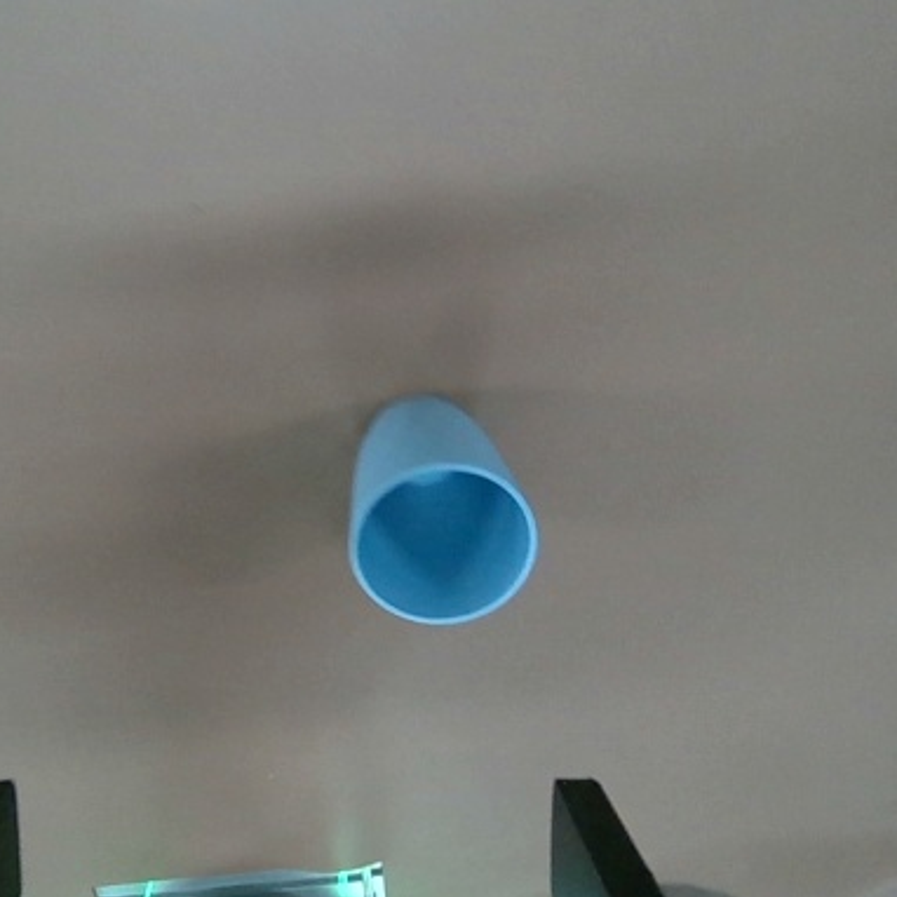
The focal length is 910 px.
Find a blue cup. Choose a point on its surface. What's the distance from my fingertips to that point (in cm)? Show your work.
Where the fingertips would meet: pixel (288, 800), depth ≈ 16.4 cm
Blue cup: pixel (440, 515), depth ≈ 45.5 cm
Forward = object depth - fingertip depth = 45.5 - 16.4 = 29.1 cm
Right of the fingertips ≈ 5.8 cm
Down from the fingertips ≈ -3.3 cm
Distance = sqrt(forward^2 + right^2 + down^2) = sqrt(29.1^2 + 5.8^2 + (-3.3)^2) = 29.9 cm
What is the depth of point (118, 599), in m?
0.51
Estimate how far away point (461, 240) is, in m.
0.42
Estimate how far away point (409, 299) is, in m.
0.44
